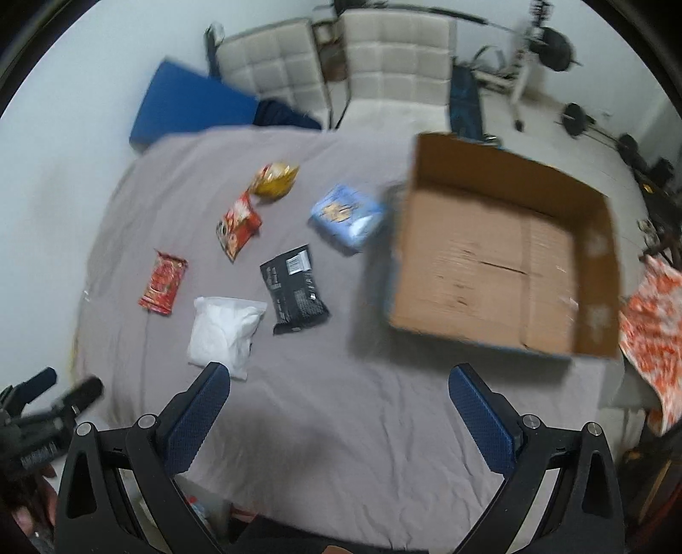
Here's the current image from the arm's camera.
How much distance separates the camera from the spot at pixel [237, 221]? about 36.7 centimetres
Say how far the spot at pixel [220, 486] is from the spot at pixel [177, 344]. about 24.2 centimetres
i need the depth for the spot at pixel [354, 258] about 36.9 centimetres
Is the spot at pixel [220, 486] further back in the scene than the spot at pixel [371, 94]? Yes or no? no
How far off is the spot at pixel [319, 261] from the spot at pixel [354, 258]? about 4.9 centimetres
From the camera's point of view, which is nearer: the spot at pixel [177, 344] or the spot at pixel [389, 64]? the spot at pixel [177, 344]
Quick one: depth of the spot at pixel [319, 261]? about 37.4 centimetres
